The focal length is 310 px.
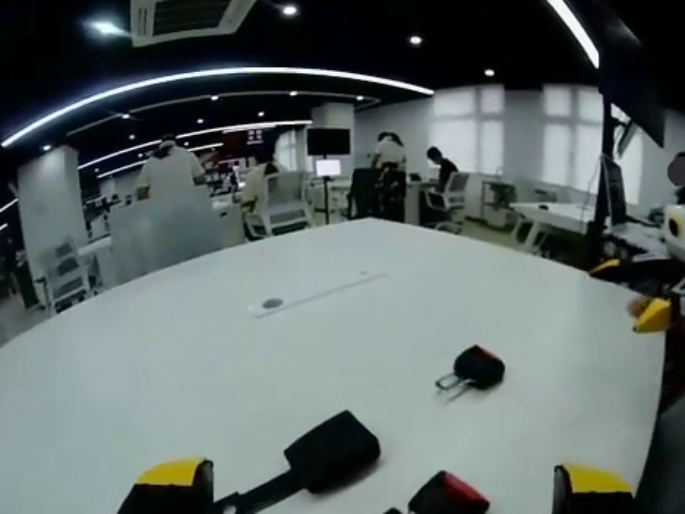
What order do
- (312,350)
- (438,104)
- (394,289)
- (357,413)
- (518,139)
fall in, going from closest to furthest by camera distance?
(357,413) → (312,350) → (394,289) → (518,139) → (438,104)

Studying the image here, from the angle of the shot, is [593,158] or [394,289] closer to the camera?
[394,289]

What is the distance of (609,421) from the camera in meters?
0.21

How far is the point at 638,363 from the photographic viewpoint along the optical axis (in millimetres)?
286

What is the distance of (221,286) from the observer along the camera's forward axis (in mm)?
670

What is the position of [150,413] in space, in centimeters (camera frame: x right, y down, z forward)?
(-24.3, 17.3, 29.3)

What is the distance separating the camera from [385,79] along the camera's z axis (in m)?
5.19

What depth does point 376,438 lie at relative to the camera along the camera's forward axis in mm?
231

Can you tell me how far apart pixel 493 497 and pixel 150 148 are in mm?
7332

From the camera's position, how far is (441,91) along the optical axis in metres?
5.39

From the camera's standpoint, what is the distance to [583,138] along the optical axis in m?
3.47

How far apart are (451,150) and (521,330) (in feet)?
18.80

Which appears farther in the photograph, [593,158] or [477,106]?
[477,106]

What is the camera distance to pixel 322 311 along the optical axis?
0.52m

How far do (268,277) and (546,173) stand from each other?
4.93m

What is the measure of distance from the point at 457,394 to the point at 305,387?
17.4 centimetres

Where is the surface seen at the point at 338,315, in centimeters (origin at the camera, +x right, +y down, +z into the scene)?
(-0.6, 9.4, 49.8)

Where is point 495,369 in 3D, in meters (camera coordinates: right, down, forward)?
(0.172, 0.123, 0.304)

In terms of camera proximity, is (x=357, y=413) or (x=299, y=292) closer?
(x=357, y=413)

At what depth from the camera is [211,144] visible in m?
6.25

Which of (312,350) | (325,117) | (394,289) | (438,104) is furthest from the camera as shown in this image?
(325,117)

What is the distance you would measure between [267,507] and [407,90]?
6.69 meters

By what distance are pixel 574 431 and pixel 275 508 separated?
0.984 feet
